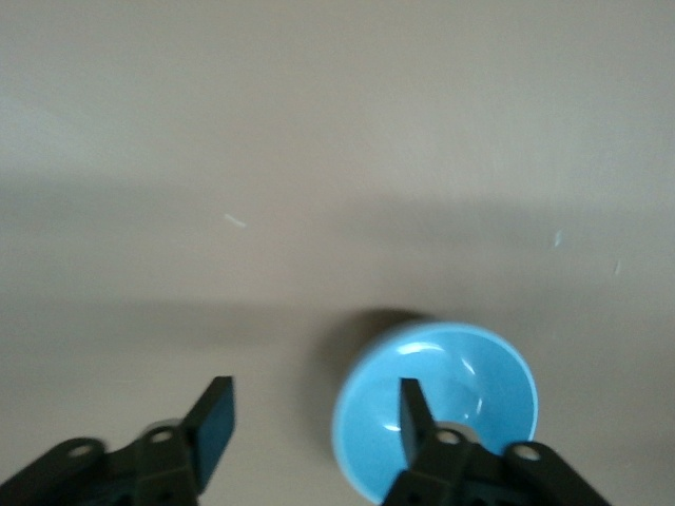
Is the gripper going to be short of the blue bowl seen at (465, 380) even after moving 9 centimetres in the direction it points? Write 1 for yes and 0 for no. 1
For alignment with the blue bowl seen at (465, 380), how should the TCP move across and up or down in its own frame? Right by 103 millimetres, then down by 41 millimetres.
